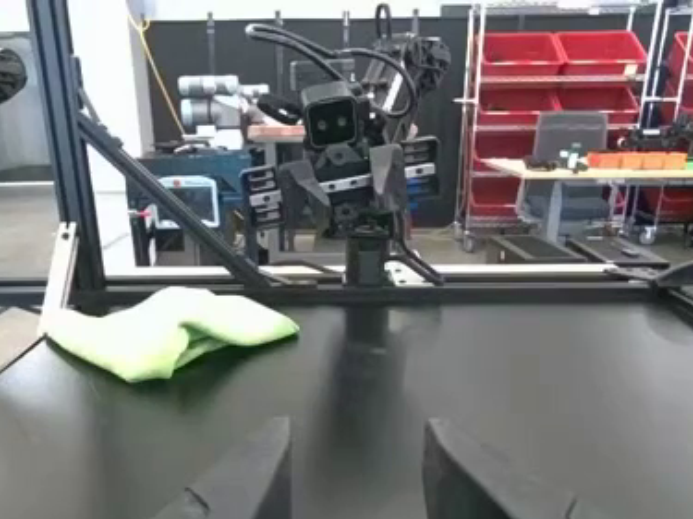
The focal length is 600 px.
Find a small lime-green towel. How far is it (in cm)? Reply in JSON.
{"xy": [145, 340], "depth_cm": 56.1}
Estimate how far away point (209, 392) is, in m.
0.532
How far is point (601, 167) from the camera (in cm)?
295.8
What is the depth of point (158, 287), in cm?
80.8
